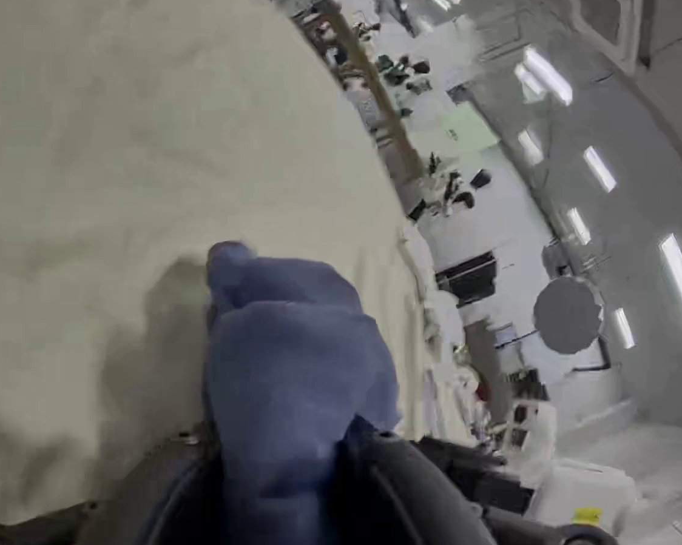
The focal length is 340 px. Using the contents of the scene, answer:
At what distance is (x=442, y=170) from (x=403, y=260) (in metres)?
4.217

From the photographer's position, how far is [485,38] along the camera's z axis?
562.3 centimetres

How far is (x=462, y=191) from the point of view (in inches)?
161.74

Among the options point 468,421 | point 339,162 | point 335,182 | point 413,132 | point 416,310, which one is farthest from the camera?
point 413,132

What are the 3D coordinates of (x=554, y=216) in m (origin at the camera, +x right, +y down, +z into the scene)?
(5.679, -1.420, 8.078)

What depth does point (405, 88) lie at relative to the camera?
13.571 ft

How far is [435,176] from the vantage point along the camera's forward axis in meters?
4.302

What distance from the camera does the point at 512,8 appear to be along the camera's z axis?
5.113 meters

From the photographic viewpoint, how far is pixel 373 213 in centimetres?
60.2

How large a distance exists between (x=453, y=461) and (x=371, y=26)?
7258 mm

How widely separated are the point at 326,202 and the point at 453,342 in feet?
1.718

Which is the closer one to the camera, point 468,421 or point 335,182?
point 335,182

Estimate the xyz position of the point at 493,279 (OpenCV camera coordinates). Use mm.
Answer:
(3243, 159, 6959)

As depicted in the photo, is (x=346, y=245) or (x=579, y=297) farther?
(x=579, y=297)

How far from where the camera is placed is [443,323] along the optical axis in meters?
0.646

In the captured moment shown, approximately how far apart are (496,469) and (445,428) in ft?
1.155

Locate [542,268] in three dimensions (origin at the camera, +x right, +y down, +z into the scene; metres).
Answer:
(5.237, -0.088, 8.092)

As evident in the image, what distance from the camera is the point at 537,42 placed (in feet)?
18.641

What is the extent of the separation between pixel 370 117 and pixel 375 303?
4.738 m

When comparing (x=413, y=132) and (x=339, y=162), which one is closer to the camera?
(x=339, y=162)

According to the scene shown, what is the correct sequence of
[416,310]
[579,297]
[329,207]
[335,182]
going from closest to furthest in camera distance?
1. [329,207]
2. [335,182]
3. [416,310]
4. [579,297]

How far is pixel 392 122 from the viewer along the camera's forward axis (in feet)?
6.411

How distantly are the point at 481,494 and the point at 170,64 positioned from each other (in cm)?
34.2
